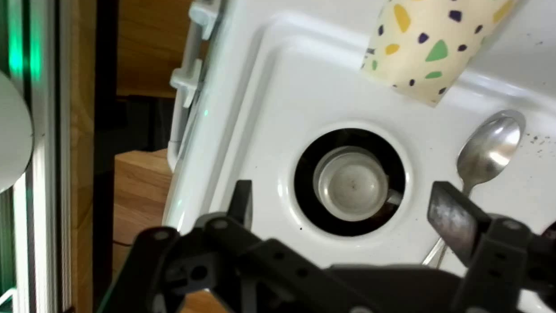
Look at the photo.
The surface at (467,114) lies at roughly 29.2 centimetres from the camera.
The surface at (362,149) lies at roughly 30.2 centimetres from the camera.
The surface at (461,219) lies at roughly 13.2 centimetres from the camera.
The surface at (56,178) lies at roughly 37.8 centimetres from the camera.
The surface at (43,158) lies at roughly 35.8 centimetres from the camera.
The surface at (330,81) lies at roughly 29.7 centimetres from the camera.
